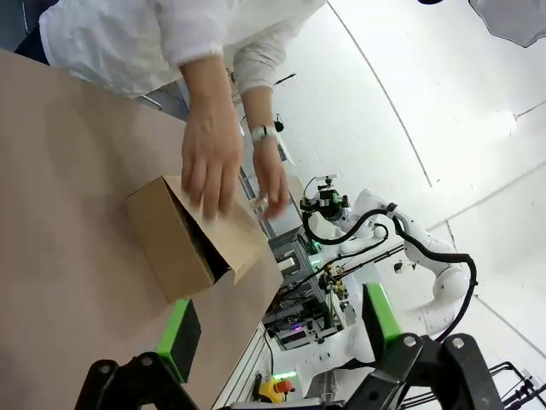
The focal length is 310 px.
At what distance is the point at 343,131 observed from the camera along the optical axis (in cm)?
409.4

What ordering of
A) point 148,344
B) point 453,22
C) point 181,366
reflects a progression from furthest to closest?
point 453,22 > point 148,344 > point 181,366

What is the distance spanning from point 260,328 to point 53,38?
106.4 cm

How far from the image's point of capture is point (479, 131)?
146.49 inches

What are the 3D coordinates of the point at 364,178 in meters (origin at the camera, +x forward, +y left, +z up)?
(4.125, -1.256, 0.431)

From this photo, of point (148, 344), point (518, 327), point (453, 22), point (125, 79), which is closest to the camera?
point (148, 344)

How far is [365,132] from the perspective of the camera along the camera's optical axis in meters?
4.048

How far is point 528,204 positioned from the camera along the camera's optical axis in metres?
3.644

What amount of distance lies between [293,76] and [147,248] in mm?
4135

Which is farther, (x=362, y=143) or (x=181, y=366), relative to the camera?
(x=362, y=143)

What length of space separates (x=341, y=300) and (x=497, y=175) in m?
3.144

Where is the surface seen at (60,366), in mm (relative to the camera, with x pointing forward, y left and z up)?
(224, 210, -154)

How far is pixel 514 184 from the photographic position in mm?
3674

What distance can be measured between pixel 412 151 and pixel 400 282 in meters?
1.799

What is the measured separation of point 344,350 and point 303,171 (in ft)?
11.452

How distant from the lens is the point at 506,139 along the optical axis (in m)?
3.632

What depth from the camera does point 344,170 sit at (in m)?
4.157

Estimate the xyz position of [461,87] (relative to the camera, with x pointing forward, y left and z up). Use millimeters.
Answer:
(3697, -2739, 1777)

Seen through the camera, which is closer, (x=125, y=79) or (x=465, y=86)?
(x=125, y=79)

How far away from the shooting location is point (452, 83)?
12.200 feet

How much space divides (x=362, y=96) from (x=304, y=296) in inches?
111.59

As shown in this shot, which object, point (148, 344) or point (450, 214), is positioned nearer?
point (148, 344)

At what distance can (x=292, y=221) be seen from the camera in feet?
13.693
